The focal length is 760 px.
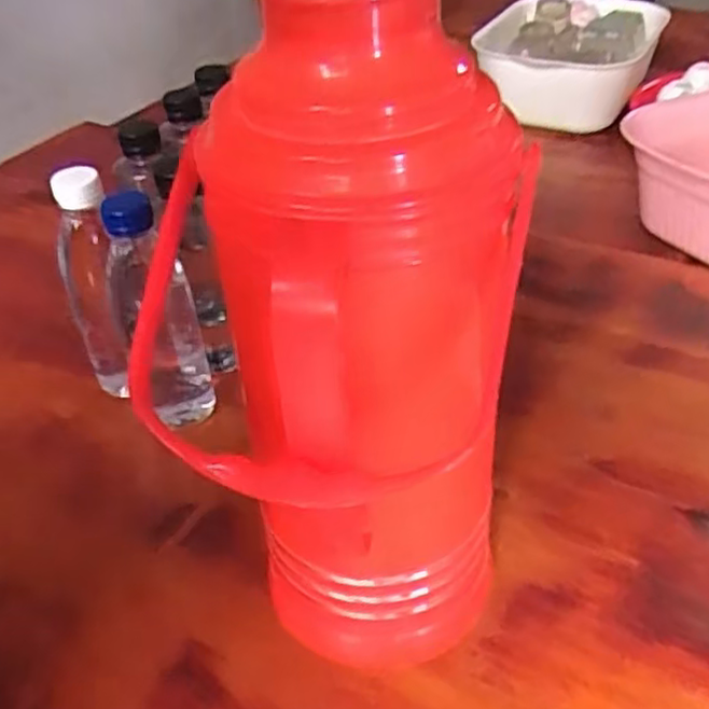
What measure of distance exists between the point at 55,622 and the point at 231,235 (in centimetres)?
30.2

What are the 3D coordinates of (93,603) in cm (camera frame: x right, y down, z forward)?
(-16.0, 15.3, 47.2)

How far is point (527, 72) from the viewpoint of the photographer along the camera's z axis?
992mm

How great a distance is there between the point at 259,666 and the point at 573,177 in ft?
2.316

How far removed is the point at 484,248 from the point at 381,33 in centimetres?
8.3

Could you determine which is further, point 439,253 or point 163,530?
point 163,530

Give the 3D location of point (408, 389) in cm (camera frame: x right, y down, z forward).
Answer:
(2.2, 1.4, 30.8)

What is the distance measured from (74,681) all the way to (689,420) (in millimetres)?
451

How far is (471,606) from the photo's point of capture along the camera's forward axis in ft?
1.450

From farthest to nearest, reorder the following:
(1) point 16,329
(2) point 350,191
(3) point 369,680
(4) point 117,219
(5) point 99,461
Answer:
(1) point 16,329
(5) point 99,461
(4) point 117,219
(3) point 369,680
(2) point 350,191

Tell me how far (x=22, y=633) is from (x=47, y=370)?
0.246m

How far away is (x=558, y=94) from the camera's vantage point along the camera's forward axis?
39.42 inches

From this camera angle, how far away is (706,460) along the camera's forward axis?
54.4cm

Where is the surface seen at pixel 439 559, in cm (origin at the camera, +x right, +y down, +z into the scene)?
(4.3, 10.3, 38.7)

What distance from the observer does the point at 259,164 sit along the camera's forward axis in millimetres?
269

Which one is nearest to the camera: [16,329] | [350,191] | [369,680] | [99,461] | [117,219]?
[350,191]

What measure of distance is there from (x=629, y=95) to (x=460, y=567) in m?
0.831

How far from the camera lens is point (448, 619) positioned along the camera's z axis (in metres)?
0.431

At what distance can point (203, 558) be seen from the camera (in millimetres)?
493

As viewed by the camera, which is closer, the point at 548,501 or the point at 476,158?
the point at 476,158

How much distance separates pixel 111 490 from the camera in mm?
542

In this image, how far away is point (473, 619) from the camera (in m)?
0.442

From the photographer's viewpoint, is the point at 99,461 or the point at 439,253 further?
the point at 99,461
